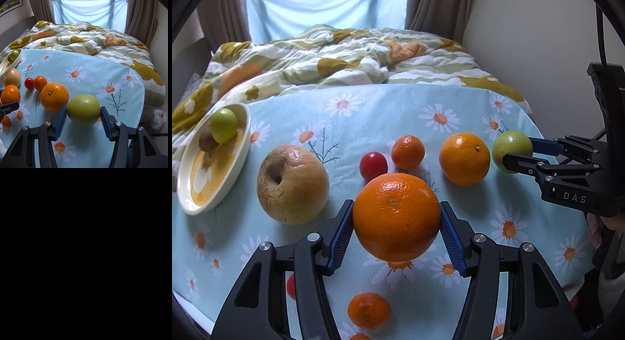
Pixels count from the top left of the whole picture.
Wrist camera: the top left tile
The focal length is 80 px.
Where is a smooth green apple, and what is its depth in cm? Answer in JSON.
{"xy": [83, 109], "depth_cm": 10.2}
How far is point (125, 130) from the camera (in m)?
0.062
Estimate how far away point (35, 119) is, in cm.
15.1
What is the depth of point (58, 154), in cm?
11.1
